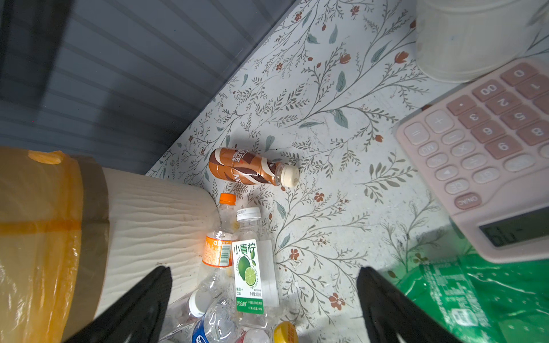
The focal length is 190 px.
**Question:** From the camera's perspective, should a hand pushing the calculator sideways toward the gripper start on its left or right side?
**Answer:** right

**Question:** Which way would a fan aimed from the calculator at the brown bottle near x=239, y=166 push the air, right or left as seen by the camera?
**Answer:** left

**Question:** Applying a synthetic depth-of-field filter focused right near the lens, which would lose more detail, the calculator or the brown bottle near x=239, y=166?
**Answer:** the brown bottle

